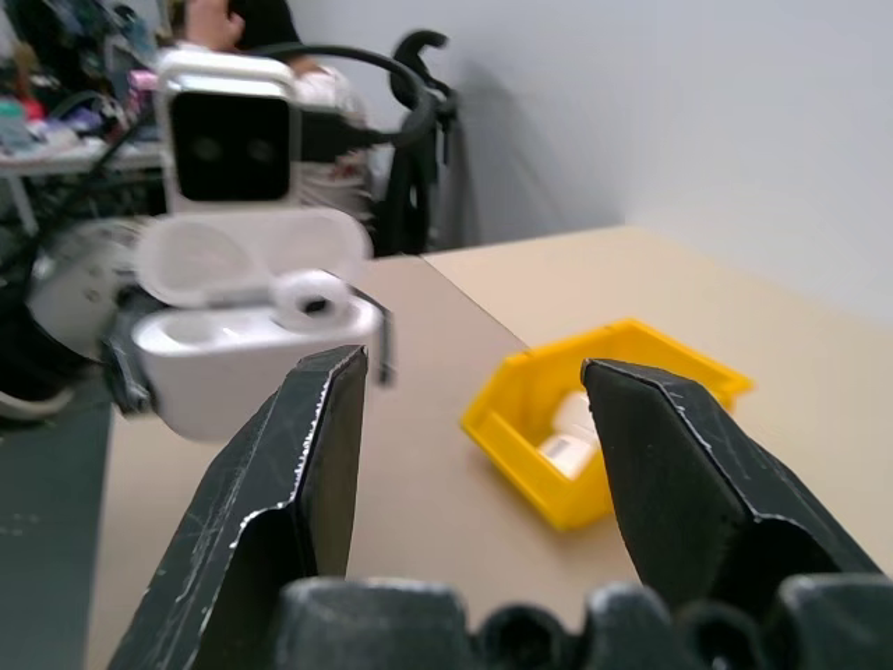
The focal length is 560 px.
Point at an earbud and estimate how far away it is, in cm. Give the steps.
Location: (311, 299)
Edge pixels: (274, 305), (350, 295)
Size in the image = sqrt((350 - 274)**2 + (305 - 295)**2) = 77 px
True size ~ 1.9 cm
Depth = focal length * true size / size in the image = 560 * 1.9 / 77 = 13.8 cm
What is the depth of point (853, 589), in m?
0.054
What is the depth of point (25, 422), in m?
0.294
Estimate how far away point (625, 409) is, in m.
0.086
